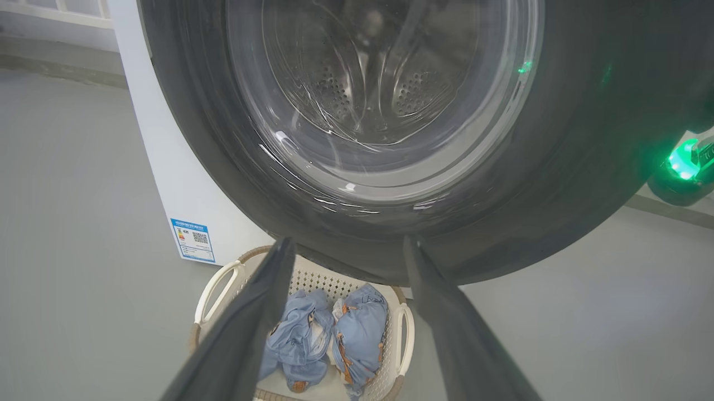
[INFO] nearer item, the spot at 84,159 vs the spot at 201,67: the spot at 201,67
[INFO] the spot at 156,142 distance from lens: 15.1 inches
[INFO] depth to the spot at 456,65: 12.7 inches
[INFO] more remote of the spot at 55,89 and the spot at 93,327: the spot at 55,89
